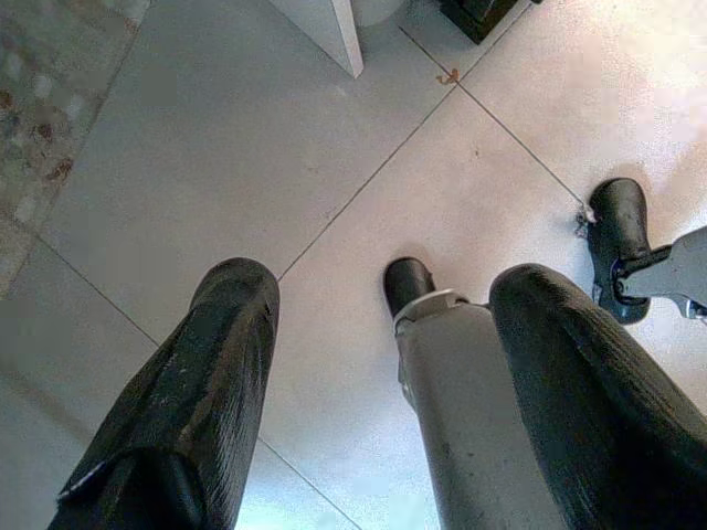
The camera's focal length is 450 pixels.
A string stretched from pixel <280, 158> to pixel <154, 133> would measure 19.2 cm.
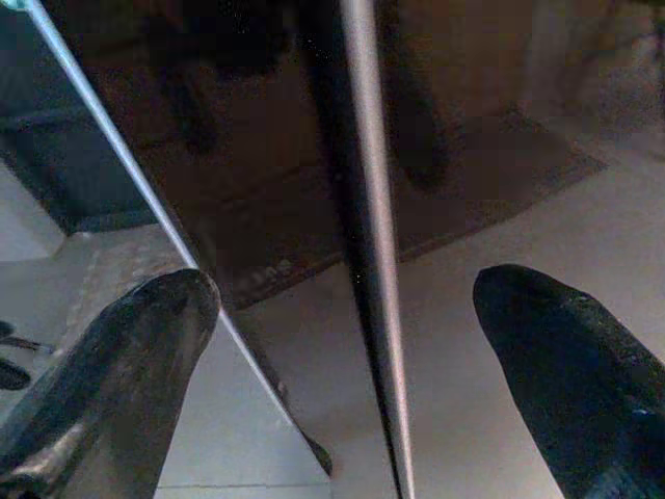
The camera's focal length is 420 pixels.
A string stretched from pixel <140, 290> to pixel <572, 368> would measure 7.7 cm.
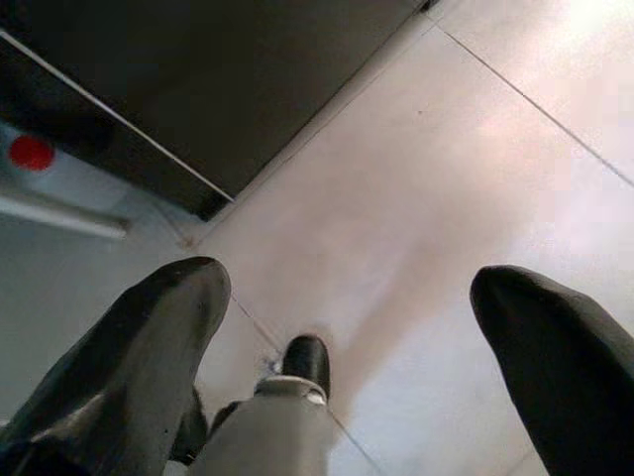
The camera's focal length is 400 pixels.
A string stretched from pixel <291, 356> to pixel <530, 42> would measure 63.3 cm.
